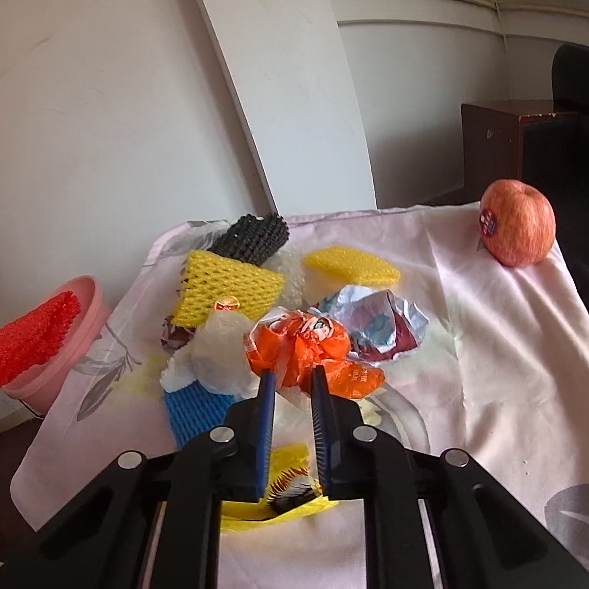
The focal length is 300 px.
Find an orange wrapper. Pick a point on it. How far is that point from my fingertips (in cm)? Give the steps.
Where the fingertips would meet: pixel (294, 382), depth ≈ 12.9 cm
Orange wrapper: pixel (288, 343), depth ≈ 13.1 cm
Ahead = object depth - fingertip depth = 13.1 - 12.9 = 0.2 cm
Right of the fingertips ≈ -0.2 cm
Down from the fingertips ≈ -1.7 cm
Distance = √(ahead² + right² + down²) = √(0.2² + (-0.2)² + (-1.7)²) = 1.7 cm
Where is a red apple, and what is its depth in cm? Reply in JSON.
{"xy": [515, 217], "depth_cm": 19.8}
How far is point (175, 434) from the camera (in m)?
0.198
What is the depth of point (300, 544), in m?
0.129
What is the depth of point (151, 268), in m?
0.403
